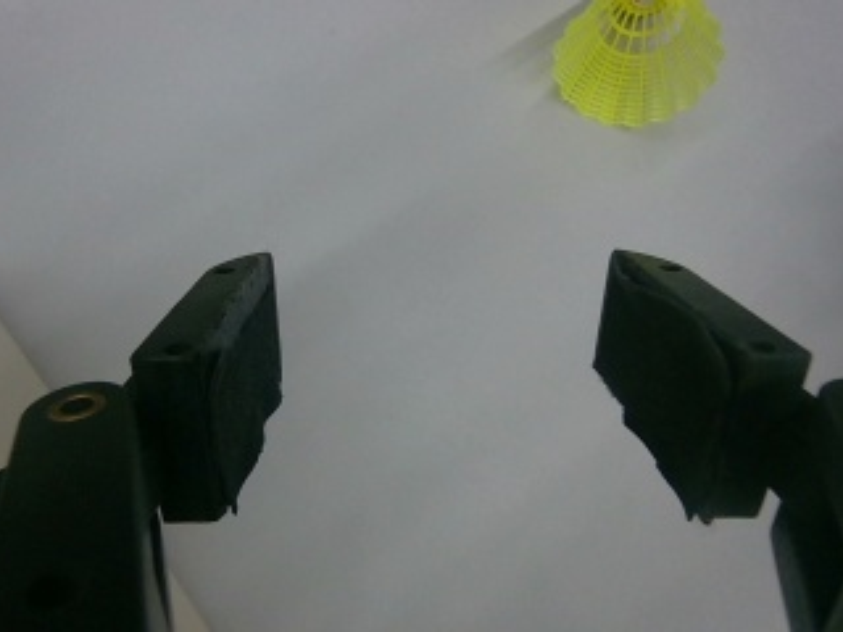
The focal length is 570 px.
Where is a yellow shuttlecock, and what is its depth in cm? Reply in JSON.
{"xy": [638, 48], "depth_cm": 25.7}
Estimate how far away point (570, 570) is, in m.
0.231
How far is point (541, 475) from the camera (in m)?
0.236
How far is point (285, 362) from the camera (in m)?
0.232
